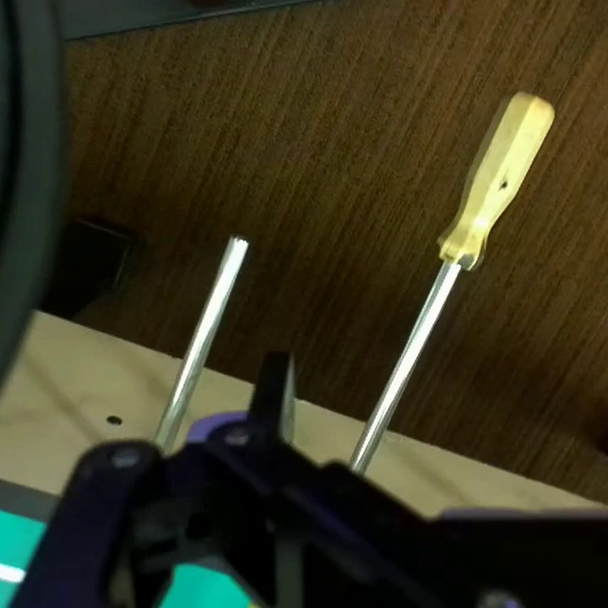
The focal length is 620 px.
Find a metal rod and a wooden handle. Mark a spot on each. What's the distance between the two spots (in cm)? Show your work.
Metal rod: at (447, 275), depth ~ 44.8 cm
Wooden handle: at (523, 121), depth ~ 40.7 cm
Difference across the image ~ 10.8 cm
Depth difference = 44.8 - 40.7 = 4.1 cm
Distance = sqrt(difference across the image**2 + depth difference**2) = sqrt(10.8**2 + 4.1**2) = 11.6 cm
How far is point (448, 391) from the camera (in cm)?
140.9
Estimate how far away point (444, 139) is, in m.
1.23
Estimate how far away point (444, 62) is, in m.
1.19
